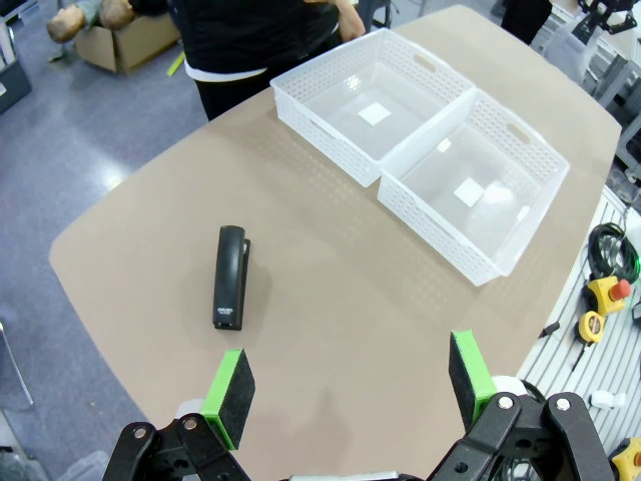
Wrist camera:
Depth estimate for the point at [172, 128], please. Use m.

~1.700 metres

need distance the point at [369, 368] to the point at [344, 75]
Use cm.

~49.7 centimetres

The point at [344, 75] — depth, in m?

~0.614 metres

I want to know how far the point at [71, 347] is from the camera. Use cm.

~120.1 centimetres

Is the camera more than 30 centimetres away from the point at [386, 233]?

yes

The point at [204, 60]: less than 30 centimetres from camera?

no

